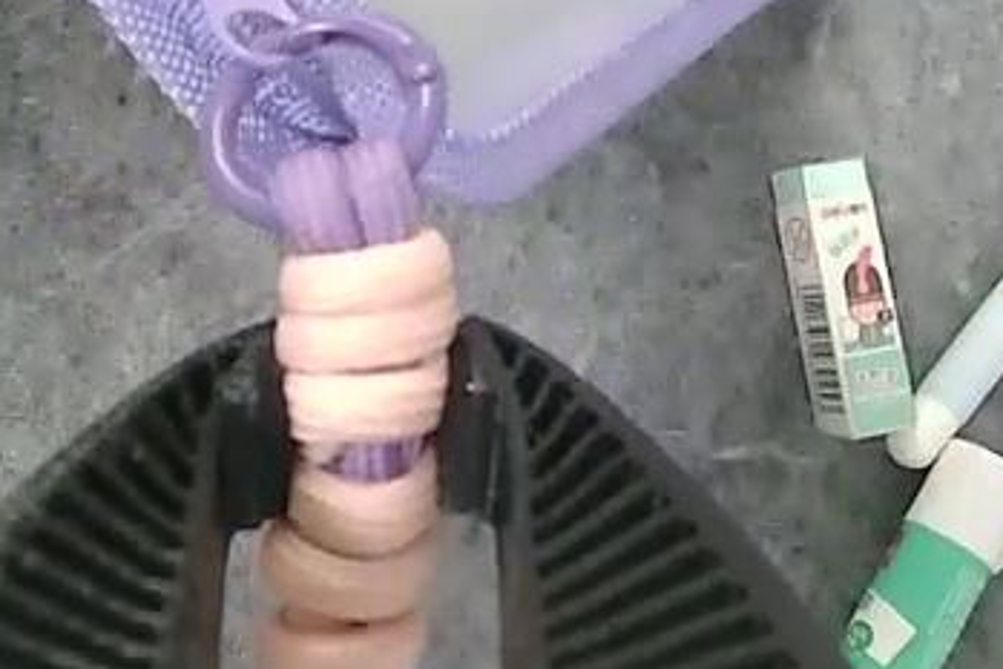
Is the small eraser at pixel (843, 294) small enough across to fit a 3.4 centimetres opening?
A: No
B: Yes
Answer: B
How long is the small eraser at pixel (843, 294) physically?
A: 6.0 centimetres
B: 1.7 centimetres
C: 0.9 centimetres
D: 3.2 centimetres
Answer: A
